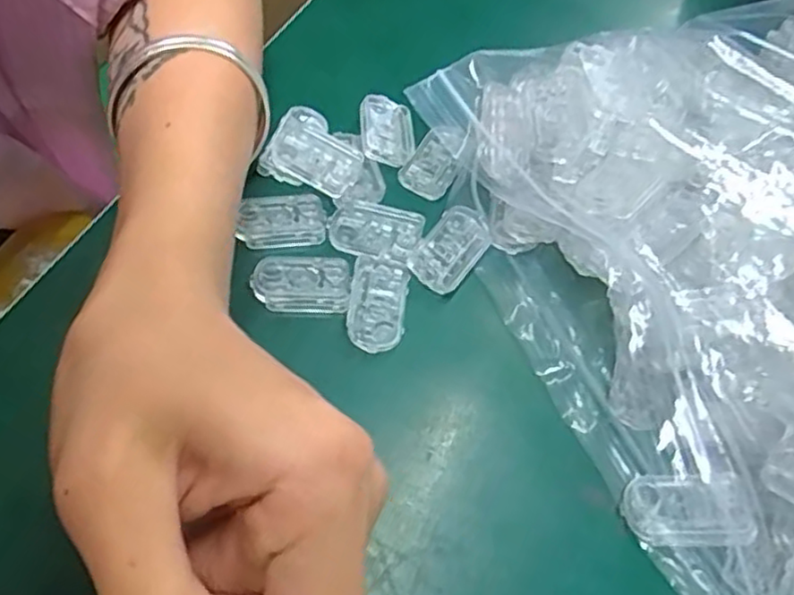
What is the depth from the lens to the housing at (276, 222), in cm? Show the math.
Opposite edges: (236, 225), (327, 218)
Physical size parallel to the image plane ~ 3.6 cm
Size in pixels = sqrt((327 - 236)**2 + (225 - 218)**2) = 91 px
Focal length ~ 700 px
Depth = focal length * physical size / size in pixels = 700 * 3.6 / 91 = 27.7 cm
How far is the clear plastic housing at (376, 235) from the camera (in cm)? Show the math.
Opposite edges: (328, 222), (422, 236)
Physical size parallel to the image plane ~ 3.8 cm
Size in pixels = sqrt((422 - 328)**2 + (236 - 222)**2) = 95 px
Depth = focal length * physical size / size in pixels = 700 * 3.8 / 95 = 28.0 cm
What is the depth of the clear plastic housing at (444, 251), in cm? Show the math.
Opposite edges: (476, 212), (420, 283)
Physical size parallel to the image plane ~ 3.5 cm
Size in pixels = sqrt((476 - 420)**2 + (283 - 212)**2) = 90 px
Depth = focal length * physical size / size in pixels = 700 * 3.5 / 90 = 27.2 cm
